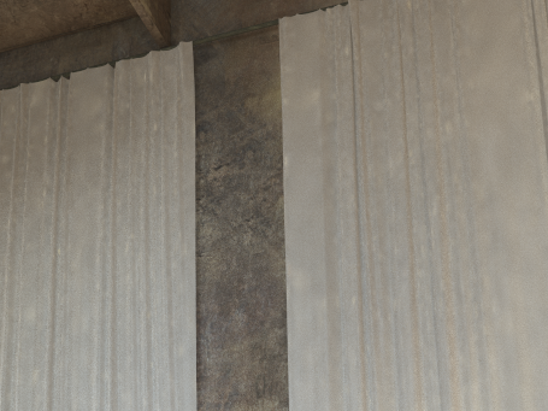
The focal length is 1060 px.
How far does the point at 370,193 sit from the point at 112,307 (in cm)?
281

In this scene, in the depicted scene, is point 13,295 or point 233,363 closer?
point 233,363

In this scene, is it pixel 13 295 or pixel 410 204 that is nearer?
pixel 410 204

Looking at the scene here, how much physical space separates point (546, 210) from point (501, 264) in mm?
641

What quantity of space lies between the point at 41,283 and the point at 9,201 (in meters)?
1.18

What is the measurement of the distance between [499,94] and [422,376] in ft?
9.48

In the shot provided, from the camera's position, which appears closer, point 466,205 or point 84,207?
point 466,205

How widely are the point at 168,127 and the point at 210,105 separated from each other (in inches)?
20.6

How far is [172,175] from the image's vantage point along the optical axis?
11361 mm

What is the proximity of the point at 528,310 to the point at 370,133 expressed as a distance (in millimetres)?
2491

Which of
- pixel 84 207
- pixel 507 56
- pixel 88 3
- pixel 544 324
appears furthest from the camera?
pixel 88 3

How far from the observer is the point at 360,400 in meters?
9.42

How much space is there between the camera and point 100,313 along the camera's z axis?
35.3 feet

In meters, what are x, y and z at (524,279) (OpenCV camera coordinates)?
(2.24, 0.65, 9.58)

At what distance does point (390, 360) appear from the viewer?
9621mm

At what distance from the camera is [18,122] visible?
487 inches

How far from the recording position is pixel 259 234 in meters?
10.9

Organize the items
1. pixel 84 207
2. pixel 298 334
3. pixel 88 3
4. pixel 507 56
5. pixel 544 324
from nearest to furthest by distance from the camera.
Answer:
1. pixel 544 324
2. pixel 298 334
3. pixel 507 56
4. pixel 84 207
5. pixel 88 3

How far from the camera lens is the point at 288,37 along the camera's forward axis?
1170cm

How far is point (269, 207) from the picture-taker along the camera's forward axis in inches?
432

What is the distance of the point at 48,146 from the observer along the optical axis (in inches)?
475

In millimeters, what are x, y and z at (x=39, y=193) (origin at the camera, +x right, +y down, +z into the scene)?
(-2566, -125, 11793)

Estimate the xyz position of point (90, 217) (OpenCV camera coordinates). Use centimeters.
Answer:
(-194, 13, 1142)
